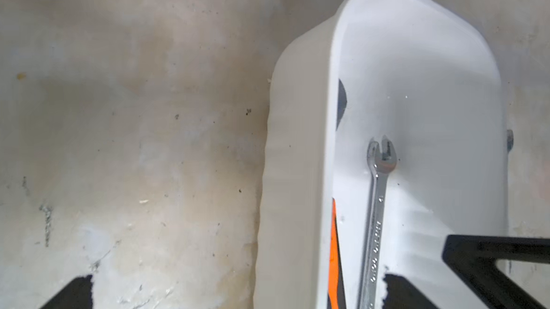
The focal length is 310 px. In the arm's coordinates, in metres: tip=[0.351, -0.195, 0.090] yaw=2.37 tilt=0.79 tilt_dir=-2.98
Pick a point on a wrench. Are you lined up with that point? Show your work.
Wrench: pixel (379, 155)
Where the gripper would land, going straight down: (171, 238)
Offset right in the picture ≈ 0.152 m
Offset up in the picture ≈ 0.039 m
Picture right, in the arm's axes = (cos(yaw), sin(yaw)) = (cos(2.37), sin(2.37)) = (-0.717, 0.697)
Picture up, in the arm's axes = (-sin(yaw), cos(yaw)) = (-0.697, -0.717)
Move = offset right × picture right + offset up × picture up = 0.152 × (-0.717, 0.697) + 0.039 × (-0.697, -0.717) = (-0.136, 0.078) m
Goal = tip + move = (0.351, -0.195) + (-0.136, 0.078) = (0.215, -0.117) m
Distance to move = √((-0.136)² + 0.078²) = 0.157 m
Lined up (within 0.02 m)? 0.157 ≥ 0.02, so no
